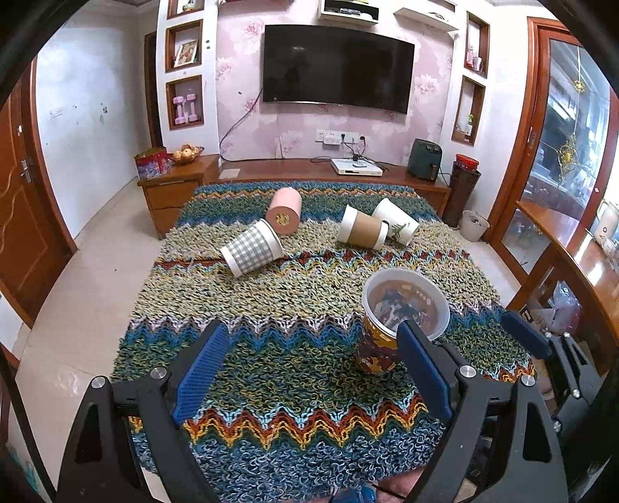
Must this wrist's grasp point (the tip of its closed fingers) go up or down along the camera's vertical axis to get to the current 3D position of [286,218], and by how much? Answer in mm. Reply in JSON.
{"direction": "up", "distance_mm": 110}

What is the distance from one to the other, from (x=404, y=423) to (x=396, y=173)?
68.19 inches

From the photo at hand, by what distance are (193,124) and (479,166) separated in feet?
7.718

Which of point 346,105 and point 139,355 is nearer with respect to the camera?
point 139,355

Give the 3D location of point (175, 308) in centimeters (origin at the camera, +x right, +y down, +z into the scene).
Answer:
(-20.6, 7.6, 31.5)

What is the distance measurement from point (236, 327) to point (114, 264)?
1.570m

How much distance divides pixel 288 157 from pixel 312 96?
517mm

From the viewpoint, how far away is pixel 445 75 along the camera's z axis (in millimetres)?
1253

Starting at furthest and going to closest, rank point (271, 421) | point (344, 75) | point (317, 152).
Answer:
point (317, 152), point (344, 75), point (271, 421)

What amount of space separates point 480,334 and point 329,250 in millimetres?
300

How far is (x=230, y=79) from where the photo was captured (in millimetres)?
1240

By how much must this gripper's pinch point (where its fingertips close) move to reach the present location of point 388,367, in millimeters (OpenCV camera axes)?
(88, 88, 110)

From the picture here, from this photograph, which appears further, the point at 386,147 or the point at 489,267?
the point at 386,147

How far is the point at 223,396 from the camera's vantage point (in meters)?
0.228

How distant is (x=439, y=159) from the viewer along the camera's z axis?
150.0cm

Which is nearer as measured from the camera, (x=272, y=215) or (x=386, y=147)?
(x=272, y=215)

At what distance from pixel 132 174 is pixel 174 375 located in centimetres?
318.1

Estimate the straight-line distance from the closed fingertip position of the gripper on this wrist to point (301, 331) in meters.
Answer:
0.187

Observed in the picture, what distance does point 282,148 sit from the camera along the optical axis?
1650 millimetres

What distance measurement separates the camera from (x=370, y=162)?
5.554 feet

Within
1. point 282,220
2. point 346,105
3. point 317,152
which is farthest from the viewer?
point 317,152

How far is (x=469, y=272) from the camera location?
1.317 ft

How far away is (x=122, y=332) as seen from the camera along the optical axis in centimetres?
89.0

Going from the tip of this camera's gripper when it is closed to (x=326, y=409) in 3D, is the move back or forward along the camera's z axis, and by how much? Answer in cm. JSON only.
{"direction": "forward", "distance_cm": 9.6}

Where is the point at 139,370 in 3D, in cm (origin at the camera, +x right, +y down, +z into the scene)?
(-22.8, 14.9, 23.0)

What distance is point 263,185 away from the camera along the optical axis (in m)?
0.637

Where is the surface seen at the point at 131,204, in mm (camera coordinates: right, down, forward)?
(-1802, -549, 1845)
